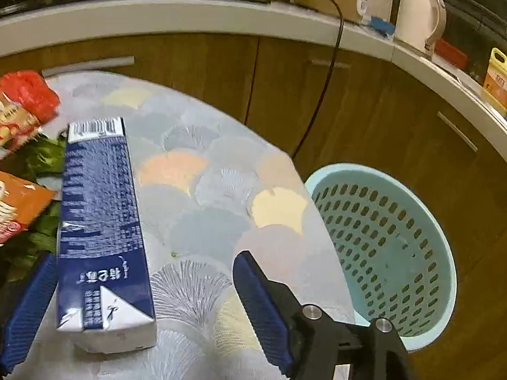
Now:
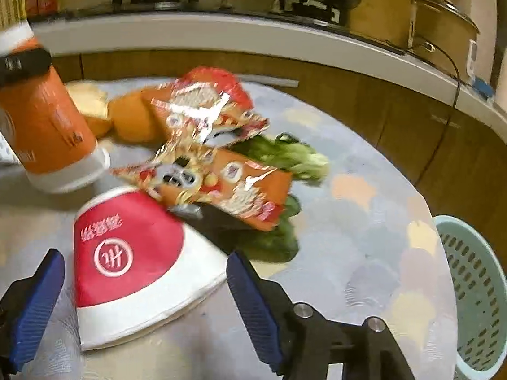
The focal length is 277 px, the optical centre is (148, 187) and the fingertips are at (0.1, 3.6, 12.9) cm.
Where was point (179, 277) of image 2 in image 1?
out of view
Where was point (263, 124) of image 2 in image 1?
[31, 129]
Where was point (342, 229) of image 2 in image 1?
[144, 223]
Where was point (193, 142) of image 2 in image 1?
out of view
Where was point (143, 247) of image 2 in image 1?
out of view
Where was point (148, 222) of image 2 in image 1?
out of view
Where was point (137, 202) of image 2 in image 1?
out of view
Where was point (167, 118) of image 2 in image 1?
out of view
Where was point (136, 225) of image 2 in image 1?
out of view
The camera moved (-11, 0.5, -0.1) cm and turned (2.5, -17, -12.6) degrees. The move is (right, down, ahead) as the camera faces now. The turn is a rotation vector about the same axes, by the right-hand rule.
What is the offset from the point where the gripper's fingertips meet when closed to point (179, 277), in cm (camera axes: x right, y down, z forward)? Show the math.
In image 1: out of view, so can't triangulate
Depth by eye: about 14.0 cm
Right of the camera: about 1.6 cm
Down from the camera: about 4.7 cm
From the fingertips = (right, down, depth) - fingertips = (1.6, 4.7, 14.0) - (0.1, 3.6, 12.9) = (1.5, 1.1, 1.1) cm
Would closing now pinch that exact spot? maybe
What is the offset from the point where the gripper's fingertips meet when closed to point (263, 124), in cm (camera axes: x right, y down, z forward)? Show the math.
In image 1: (31, 129)
Lens distortion: too large to triangulate
Depth by eye: about 21.2 cm
Right of the camera: about 9.6 cm
Down from the camera: about -5.3 cm
From the fingertips = (right, down, depth) - fingertips = (9.6, -5.3, 21.2) - (0.1, 3.6, 12.9) = (9.5, -8.9, 8.3) cm
Would closing now pinch that exact spot? no
